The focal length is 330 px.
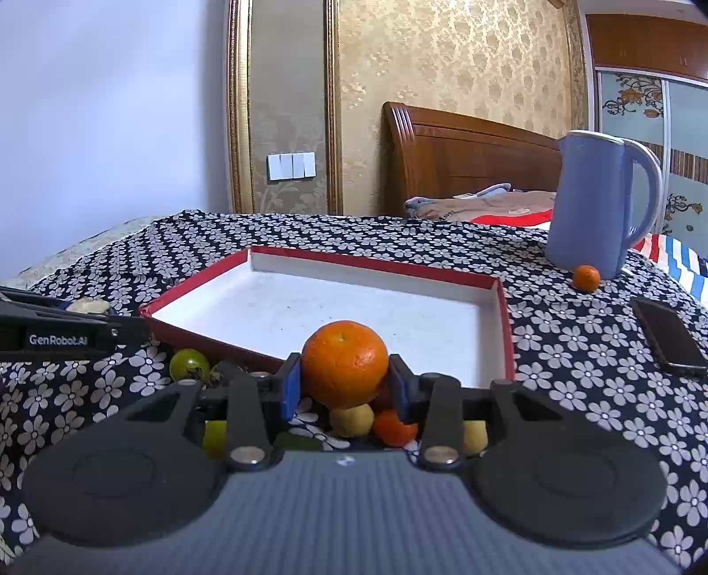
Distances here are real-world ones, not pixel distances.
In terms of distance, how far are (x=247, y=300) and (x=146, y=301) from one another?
0.476 feet

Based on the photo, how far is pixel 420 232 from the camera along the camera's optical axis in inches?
24.25

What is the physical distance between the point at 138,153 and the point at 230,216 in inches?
19.83

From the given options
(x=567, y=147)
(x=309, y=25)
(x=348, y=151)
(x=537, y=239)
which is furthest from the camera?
(x=348, y=151)

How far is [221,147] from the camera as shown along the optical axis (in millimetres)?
1052

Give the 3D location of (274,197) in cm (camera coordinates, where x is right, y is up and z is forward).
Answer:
(-24.6, 29.1, 112.6)

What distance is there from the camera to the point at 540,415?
0.067m

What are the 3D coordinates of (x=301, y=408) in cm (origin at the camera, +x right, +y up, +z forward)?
(-3.1, -9.4, 22.7)

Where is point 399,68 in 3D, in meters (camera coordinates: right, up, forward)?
(0.246, 0.931, 1.224)

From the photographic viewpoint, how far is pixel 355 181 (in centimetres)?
130.1

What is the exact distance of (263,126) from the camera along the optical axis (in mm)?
1020

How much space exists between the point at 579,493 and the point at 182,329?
274 mm

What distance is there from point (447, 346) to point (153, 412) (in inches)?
10.20

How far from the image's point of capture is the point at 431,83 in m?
1.325

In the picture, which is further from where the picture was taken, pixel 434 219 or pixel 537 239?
pixel 434 219

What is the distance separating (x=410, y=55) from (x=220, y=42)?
83.3 centimetres

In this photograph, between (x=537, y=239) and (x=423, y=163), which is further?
(x=423, y=163)

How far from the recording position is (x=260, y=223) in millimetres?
701

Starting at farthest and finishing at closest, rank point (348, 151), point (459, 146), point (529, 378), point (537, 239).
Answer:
point (459, 146) → point (348, 151) → point (537, 239) → point (529, 378)

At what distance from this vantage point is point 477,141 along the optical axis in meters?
1.462

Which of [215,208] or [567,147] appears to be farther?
[215,208]

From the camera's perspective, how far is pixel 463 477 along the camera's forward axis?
5.0 cm

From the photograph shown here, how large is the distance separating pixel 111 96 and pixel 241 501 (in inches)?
48.77
